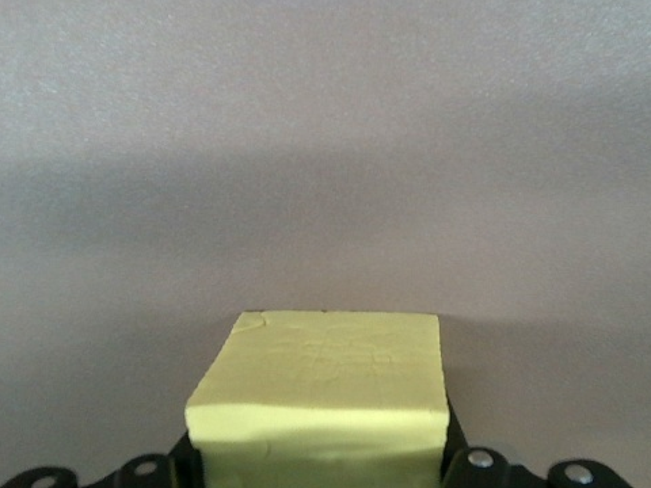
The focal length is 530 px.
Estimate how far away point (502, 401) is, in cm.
17.5
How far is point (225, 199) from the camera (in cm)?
16.6
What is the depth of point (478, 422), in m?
0.177
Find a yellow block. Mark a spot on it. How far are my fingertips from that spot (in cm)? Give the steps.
Where the fingertips would meet: pixel (331, 407), depth ≈ 16.4 cm
Yellow block: pixel (316, 416), depth ≈ 11.3 cm
Ahead = object depth - fingertip depth = 11.3 - 16.4 = -5.1 cm
Right of the fingertips ≈ 0.0 cm
Down from the fingertips ≈ -1.6 cm
Distance = sqrt(ahead^2 + right^2 + down^2) = sqrt((-5.1)^2 + 0.0^2 + (-1.6)^2) = 5.3 cm
